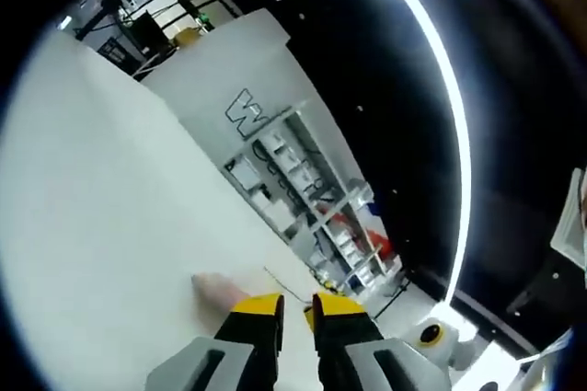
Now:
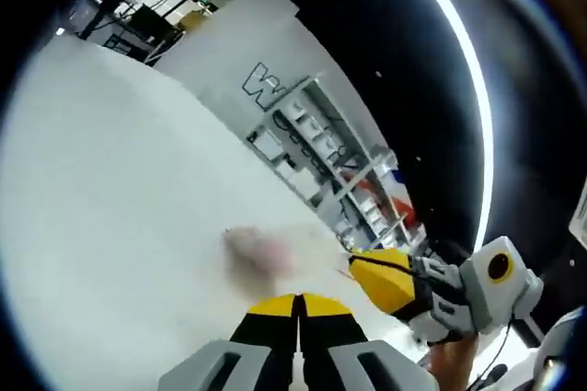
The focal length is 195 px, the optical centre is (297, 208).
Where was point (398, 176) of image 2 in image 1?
[374, 208]
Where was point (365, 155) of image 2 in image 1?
[341, 188]
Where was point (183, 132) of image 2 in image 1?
[156, 162]
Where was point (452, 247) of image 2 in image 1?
[428, 275]
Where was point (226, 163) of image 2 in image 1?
[198, 197]
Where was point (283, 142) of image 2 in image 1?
[261, 172]
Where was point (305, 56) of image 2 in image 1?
[290, 86]
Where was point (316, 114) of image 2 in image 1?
[294, 146]
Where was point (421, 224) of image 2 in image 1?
[397, 255]
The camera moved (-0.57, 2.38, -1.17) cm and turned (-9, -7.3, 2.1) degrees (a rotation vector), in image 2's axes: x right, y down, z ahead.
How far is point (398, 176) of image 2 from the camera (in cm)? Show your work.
Same point in image 1: (374, 208)
Lens distortion: too large to triangulate
Depth ≈ 417.6 cm
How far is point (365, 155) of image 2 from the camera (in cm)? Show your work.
Same point in image 1: (341, 188)
Lens distortion: small
Without the rotation = (341, 188) rotated by (9, 7.3, -2.1) degrees = (368, 153)
Disparity in x = 368 − 365 = 3 px, too small to triangulate
Depth ≈ 287.2 cm
